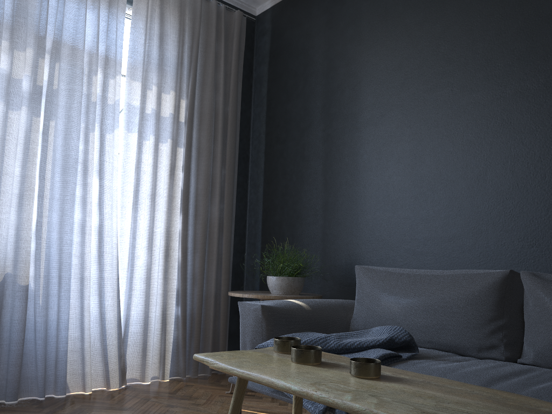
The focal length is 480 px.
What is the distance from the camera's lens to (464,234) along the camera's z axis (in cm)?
250

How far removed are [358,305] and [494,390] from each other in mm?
1661

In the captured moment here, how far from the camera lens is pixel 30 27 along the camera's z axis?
2801 millimetres

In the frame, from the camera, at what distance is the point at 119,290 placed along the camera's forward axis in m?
3.02

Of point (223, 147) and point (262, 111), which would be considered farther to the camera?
point (262, 111)

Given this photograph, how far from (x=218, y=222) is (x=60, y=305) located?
1.20 metres

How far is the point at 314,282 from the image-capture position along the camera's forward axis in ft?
10.8

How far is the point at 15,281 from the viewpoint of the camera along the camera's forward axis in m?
2.62

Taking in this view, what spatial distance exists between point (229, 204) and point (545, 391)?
8.21 feet

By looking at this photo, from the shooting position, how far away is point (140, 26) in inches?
128

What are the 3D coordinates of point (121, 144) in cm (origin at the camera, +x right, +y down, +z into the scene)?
(-101, -46, 312)

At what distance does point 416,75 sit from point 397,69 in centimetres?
16

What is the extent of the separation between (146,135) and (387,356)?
2.15 metres

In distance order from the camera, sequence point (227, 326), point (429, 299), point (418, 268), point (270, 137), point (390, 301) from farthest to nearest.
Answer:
1. point (270, 137)
2. point (227, 326)
3. point (418, 268)
4. point (390, 301)
5. point (429, 299)

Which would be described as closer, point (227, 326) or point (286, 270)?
point (286, 270)

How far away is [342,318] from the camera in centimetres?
259

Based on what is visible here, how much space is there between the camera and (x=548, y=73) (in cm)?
227

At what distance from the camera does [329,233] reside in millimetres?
3242

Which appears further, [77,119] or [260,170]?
[260,170]

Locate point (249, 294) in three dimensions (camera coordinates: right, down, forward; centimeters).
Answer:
(-15, 46, 277)

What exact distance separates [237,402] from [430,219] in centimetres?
188

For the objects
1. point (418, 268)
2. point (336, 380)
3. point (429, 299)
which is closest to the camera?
point (336, 380)

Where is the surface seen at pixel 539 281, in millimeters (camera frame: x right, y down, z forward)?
(1046, 264, 1899)
